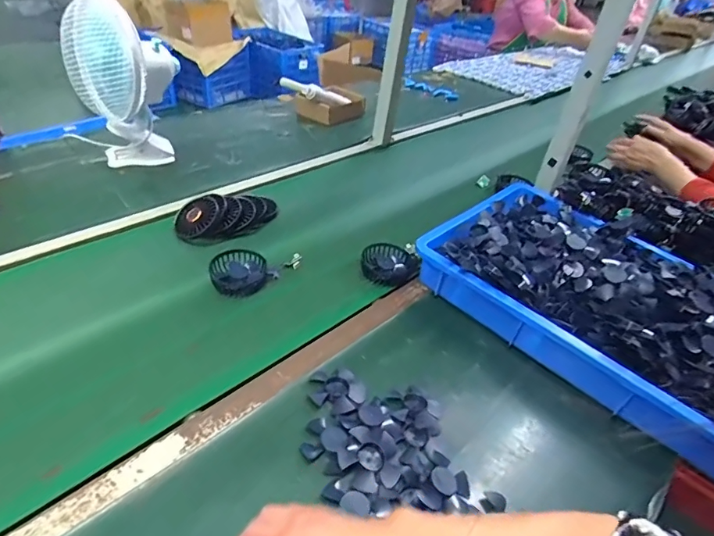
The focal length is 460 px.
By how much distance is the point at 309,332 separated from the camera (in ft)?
2.829

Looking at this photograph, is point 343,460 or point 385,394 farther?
point 385,394

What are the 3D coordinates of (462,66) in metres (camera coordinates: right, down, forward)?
(0.467, -0.898, 2.036)

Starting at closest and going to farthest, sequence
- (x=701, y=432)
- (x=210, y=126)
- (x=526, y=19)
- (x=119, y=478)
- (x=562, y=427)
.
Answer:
(x=119, y=478) → (x=701, y=432) → (x=562, y=427) → (x=210, y=126) → (x=526, y=19)

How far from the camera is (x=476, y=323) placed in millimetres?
718

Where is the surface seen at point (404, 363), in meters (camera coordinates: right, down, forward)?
(0.065, 0.132, 0.630)

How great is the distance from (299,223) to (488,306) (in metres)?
0.664

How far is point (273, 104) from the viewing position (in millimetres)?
1299

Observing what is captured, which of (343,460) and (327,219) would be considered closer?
(343,460)

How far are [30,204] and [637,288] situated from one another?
1015 millimetres

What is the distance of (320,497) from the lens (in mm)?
476

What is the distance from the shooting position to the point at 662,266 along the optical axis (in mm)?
708

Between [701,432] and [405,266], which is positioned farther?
[405,266]

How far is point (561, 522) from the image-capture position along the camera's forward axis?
40.8cm

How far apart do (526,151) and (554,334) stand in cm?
60.6

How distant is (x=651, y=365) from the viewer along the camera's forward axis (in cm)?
57.8

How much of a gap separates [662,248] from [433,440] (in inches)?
23.56

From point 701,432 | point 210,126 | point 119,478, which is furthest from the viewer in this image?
point 210,126

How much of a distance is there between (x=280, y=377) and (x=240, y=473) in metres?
0.134

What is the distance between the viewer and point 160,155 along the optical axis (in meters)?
1.005

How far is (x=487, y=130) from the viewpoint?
1.147 metres

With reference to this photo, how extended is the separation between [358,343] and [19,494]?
0.589 meters

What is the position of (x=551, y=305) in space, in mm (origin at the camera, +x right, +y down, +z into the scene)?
(286, 56, 673)
